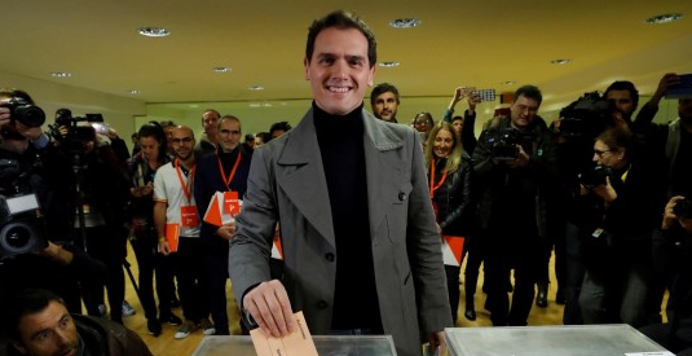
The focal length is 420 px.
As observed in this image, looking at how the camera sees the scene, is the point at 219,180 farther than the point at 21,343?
Yes

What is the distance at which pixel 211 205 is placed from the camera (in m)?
2.63

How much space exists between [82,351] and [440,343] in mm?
1293

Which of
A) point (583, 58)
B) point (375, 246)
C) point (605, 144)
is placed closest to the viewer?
point (375, 246)

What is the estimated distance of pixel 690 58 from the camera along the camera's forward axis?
446cm

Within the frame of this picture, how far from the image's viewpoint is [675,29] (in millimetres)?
4205

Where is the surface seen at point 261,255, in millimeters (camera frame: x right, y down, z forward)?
(-190, 176, 954)

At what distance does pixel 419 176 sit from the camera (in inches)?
43.1

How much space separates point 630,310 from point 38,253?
9.59ft

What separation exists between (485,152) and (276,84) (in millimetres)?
5922

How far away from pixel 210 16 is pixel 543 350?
12.0ft

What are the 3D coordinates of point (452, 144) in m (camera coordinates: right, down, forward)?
(0.72, -0.23, 2.86)

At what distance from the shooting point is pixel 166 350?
2.85 metres

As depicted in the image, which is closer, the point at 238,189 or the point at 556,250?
the point at 238,189

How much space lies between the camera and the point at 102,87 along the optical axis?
8.48m

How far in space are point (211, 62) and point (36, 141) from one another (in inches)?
150

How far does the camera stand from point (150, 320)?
121 inches

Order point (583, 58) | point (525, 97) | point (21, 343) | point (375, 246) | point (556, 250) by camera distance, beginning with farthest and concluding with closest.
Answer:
point (583, 58)
point (556, 250)
point (525, 97)
point (21, 343)
point (375, 246)

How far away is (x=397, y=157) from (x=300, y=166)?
24 cm

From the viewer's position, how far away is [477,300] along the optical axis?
3555 mm

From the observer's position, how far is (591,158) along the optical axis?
7.78 ft

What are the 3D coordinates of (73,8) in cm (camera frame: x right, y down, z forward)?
(-215, -133, 337)

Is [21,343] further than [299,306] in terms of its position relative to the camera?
Yes
